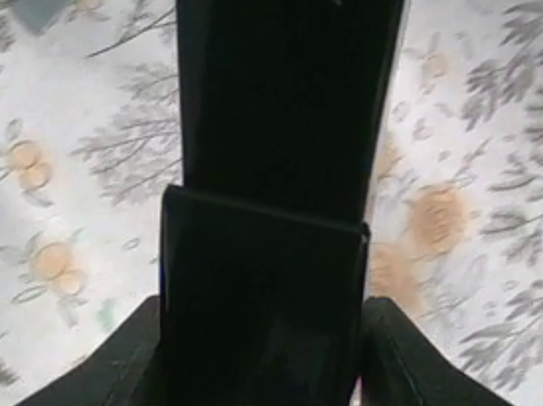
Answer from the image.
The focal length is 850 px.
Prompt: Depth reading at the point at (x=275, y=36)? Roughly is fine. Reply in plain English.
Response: That's 10cm.

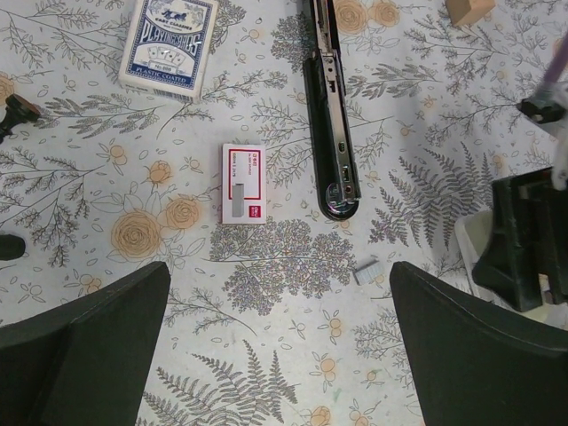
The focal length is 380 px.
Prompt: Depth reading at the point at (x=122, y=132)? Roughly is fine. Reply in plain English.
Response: That's 32cm.

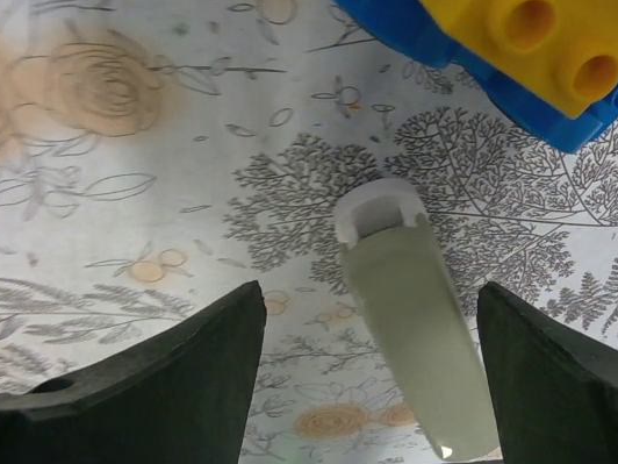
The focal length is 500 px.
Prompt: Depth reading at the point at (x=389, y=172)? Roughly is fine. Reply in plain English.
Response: That's 16cm.

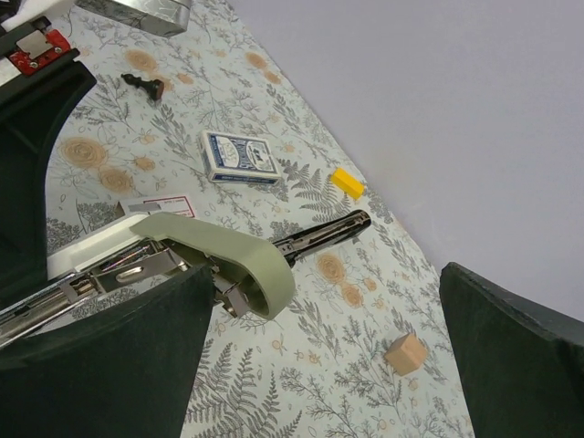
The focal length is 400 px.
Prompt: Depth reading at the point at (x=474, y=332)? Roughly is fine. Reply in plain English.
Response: That's 11cm.

